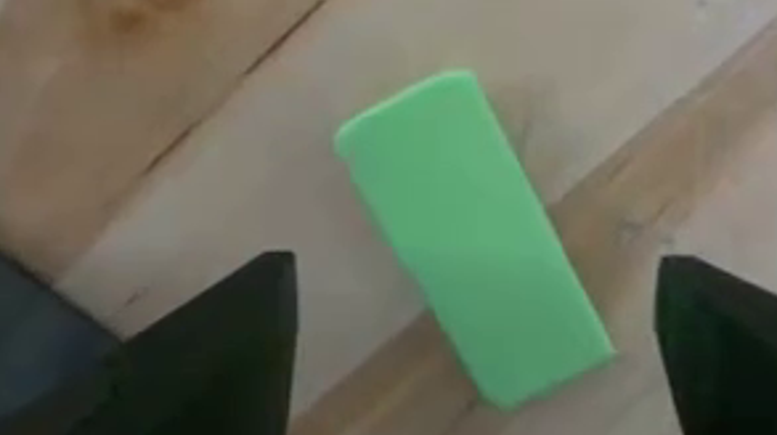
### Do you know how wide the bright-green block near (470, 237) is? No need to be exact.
2 centimeters

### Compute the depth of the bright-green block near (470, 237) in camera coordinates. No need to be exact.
13 centimeters

